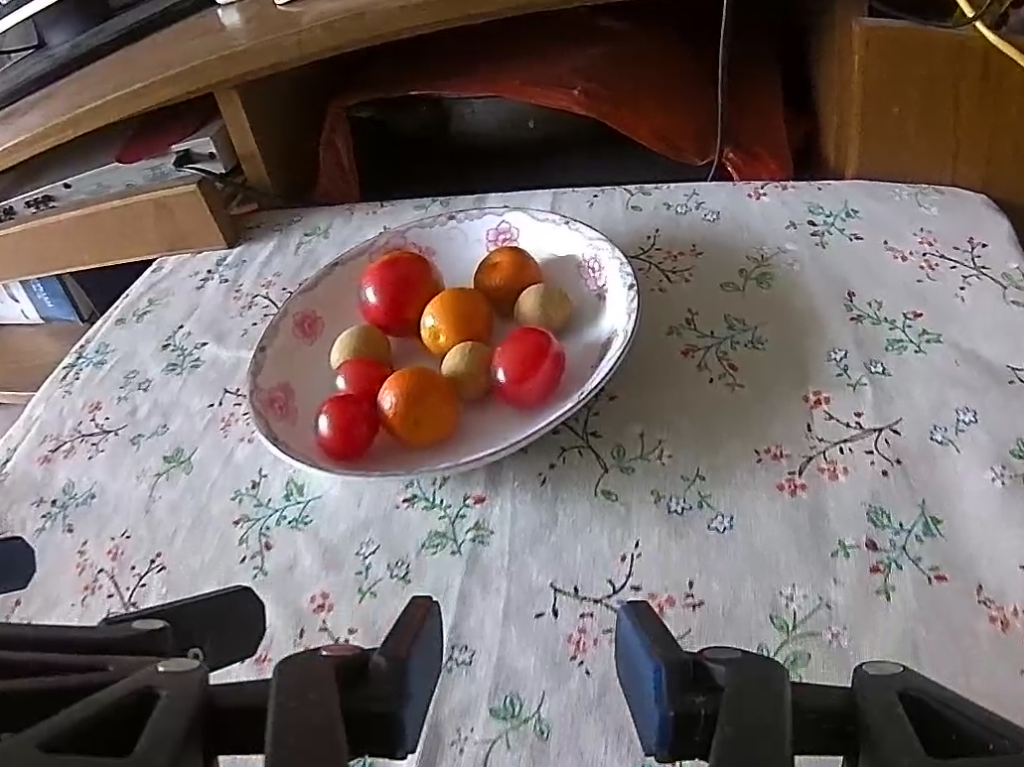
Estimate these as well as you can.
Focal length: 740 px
The side of the image the white floral plate seen at (290, 376) must move toward to reach the small tan round fruit seen at (467, 367) is the right.
In the photo, the red tomato seen at (527, 362) appears, relative to the white floral plate seen at (290, 376), more to the right.
The displacement taking the orange seen at (417, 403) to the white floral plate seen at (290, 376), expressed in the camera's left/right, up/down and forward/back, is 7 cm left, 2 cm up and 5 cm forward.
